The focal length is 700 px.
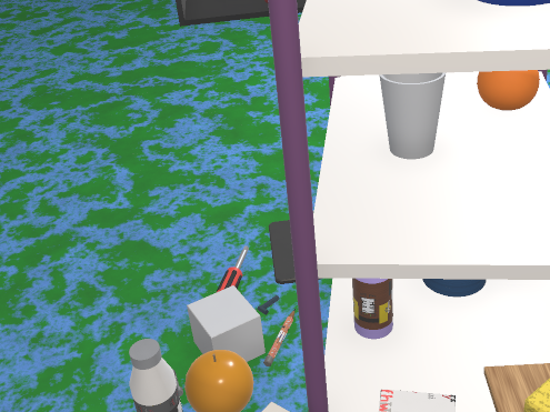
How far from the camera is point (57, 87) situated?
1.705m

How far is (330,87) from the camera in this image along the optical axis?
3.429ft

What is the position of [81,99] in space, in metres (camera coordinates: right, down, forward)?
(-0.448, -0.248, 1.626)

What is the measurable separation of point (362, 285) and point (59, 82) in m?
1.181

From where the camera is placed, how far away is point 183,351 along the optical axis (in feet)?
2.928

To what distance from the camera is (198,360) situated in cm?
78.4

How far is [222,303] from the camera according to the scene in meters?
0.866

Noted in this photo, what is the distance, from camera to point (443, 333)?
0.850 m

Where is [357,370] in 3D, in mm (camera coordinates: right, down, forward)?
(96, 190, 814)

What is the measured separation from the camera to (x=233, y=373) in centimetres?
76.4

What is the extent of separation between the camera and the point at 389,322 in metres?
0.850

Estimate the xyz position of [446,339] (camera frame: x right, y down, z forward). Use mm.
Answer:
(206, 160, 842)

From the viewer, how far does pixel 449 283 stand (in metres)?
0.895
